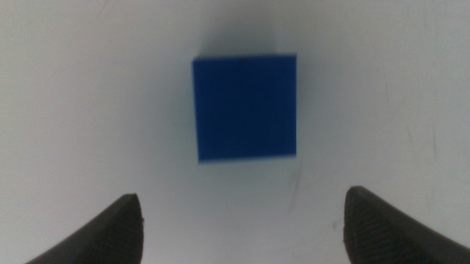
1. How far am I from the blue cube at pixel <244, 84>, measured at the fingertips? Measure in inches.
2.7 in away.
